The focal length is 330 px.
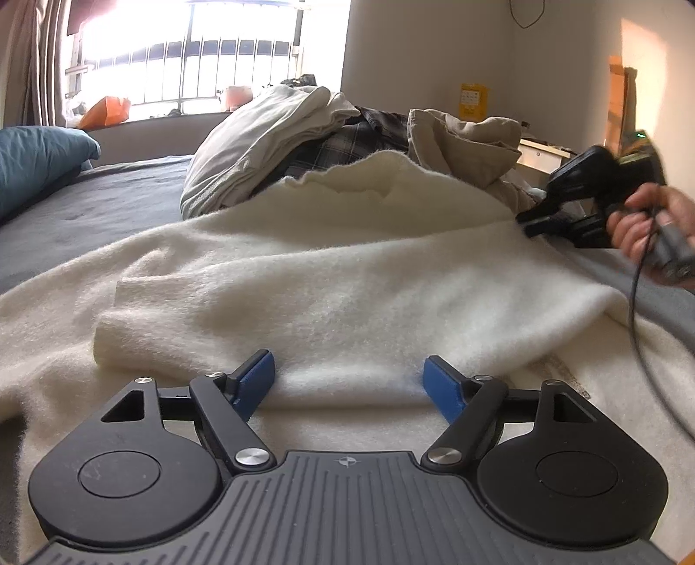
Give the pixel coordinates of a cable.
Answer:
(631, 312)

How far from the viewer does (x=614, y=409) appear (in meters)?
0.139

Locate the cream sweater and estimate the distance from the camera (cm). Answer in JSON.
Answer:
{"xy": [326, 278], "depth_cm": 21.1}

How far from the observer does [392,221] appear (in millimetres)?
303

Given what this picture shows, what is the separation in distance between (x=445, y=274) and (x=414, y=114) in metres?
0.224

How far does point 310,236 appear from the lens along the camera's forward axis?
283 millimetres

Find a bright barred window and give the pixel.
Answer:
[196,57]

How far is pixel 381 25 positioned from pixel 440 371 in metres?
1.935

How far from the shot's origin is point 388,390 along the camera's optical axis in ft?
0.486

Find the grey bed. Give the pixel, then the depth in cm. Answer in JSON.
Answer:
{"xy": [87, 226], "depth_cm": 32.1}

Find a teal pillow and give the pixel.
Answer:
(35,161)

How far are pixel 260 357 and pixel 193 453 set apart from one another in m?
0.082

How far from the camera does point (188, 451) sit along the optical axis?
0.199 ft

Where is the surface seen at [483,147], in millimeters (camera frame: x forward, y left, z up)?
(333, -157, 164)

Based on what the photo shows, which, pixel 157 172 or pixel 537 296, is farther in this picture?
pixel 157 172

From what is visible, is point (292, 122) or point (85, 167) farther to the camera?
point (85, 167)

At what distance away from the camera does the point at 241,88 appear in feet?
5.477

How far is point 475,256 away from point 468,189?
0.287ft

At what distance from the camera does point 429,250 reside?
0.838ft

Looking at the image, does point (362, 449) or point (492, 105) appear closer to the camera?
point (362, 449)

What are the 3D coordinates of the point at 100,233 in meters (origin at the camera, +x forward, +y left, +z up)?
(0.302, 0.296, 0.065)

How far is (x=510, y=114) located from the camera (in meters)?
1.820
